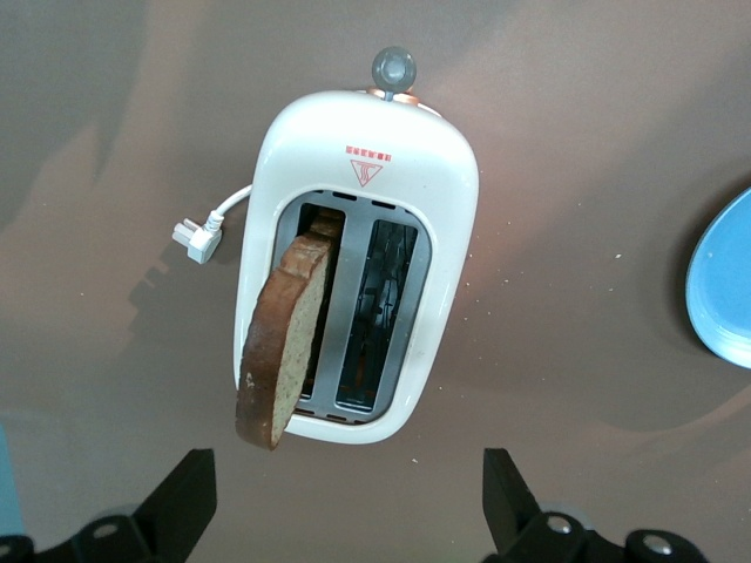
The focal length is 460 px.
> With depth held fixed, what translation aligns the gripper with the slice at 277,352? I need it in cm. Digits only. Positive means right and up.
[-3.6, 2.8]
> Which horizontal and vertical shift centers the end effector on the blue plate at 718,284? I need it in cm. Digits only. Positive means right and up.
[32.4, 4.2]
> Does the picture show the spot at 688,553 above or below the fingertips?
below
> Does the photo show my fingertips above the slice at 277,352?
no
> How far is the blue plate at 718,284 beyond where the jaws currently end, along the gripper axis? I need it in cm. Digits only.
25.8
